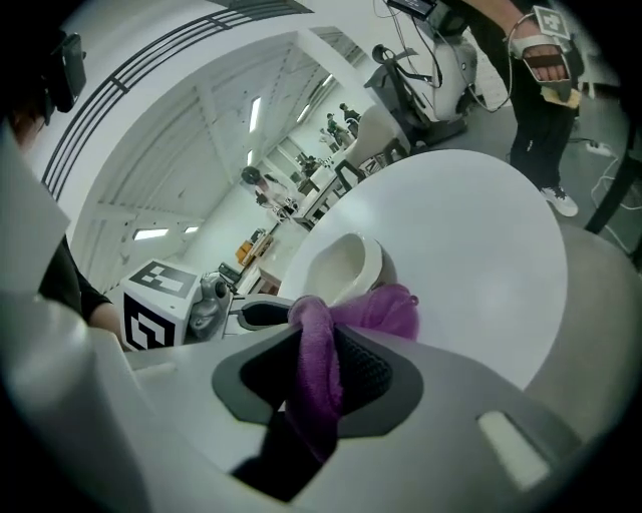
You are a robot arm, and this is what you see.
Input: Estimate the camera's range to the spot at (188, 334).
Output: 10.9 centimetres
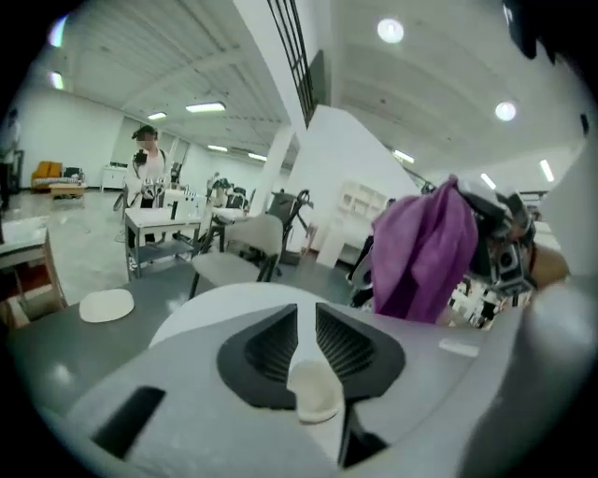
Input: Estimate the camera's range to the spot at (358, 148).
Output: 293.4 centimetres
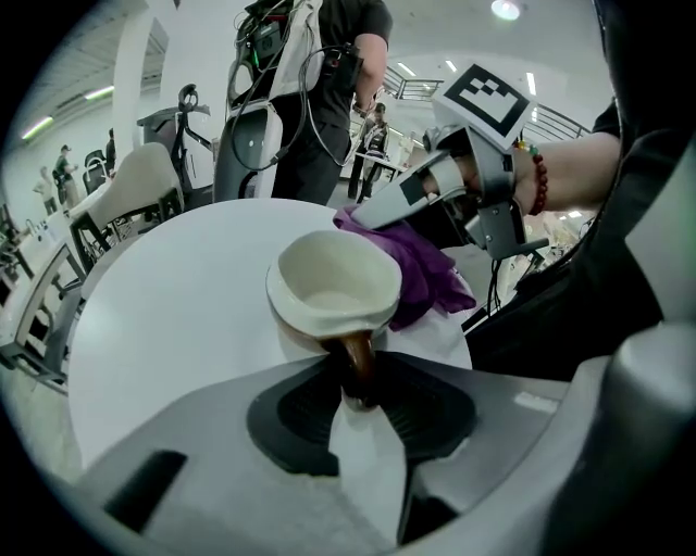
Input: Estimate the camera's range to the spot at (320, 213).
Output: 32.2 centimetres
